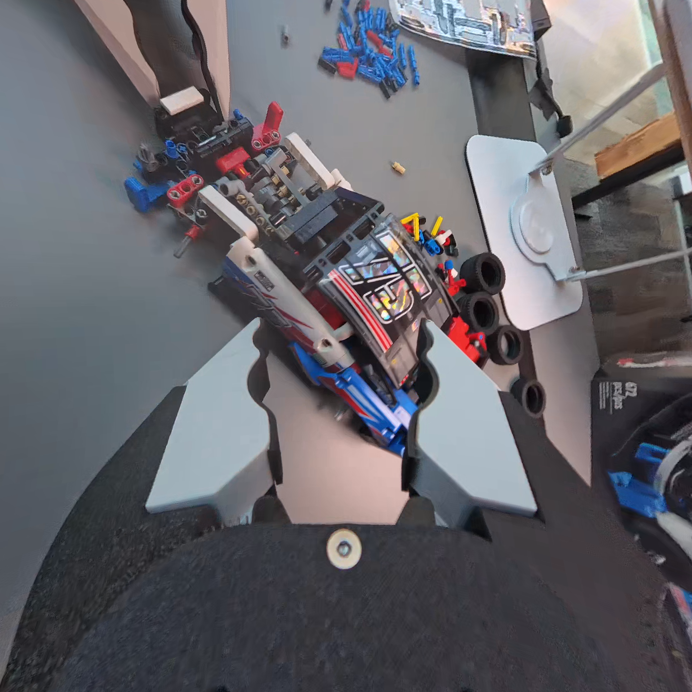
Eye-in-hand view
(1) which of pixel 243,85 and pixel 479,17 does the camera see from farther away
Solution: pixel 479,17
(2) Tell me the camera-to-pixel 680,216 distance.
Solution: 2570 millimeters
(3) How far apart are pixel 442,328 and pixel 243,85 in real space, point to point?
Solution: 233 millimeters
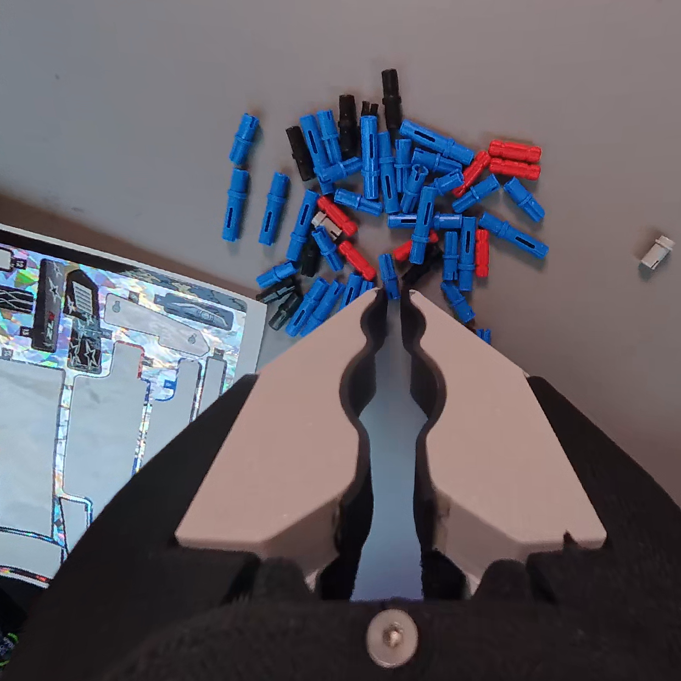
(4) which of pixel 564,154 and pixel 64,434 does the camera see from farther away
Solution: pixel 64,434
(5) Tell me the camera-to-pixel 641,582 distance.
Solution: 55 millimeters
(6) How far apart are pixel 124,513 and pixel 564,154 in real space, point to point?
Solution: 143 millimeters
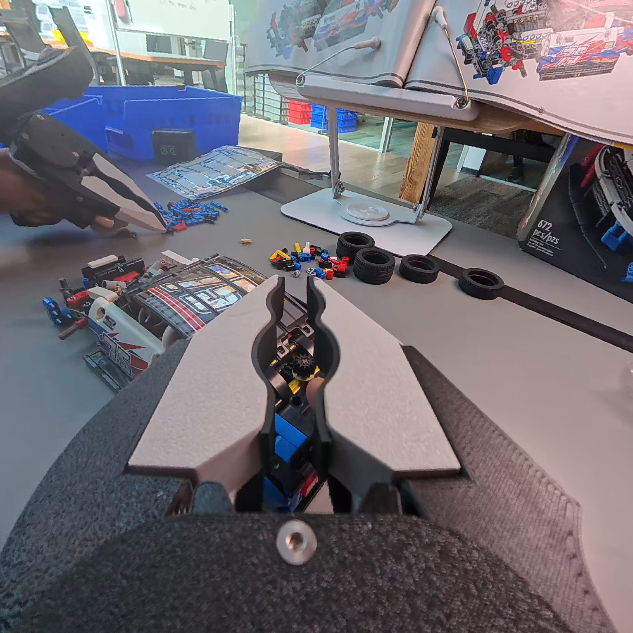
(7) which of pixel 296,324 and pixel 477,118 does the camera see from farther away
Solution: pixel 477,118
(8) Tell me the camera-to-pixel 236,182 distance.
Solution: 539 millimeters
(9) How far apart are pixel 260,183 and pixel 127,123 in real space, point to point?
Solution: 260 millimeters
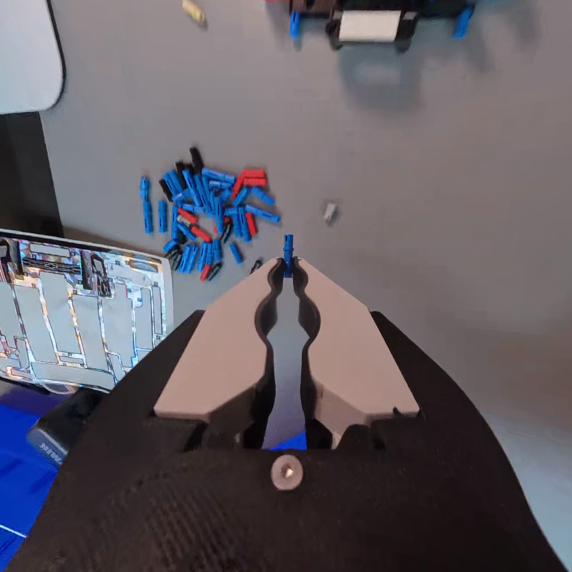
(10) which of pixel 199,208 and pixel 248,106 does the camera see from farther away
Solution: pixel 199,208
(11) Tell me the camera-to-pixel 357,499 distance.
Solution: 47 millimeters
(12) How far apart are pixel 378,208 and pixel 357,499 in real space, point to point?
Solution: 154 millimeters
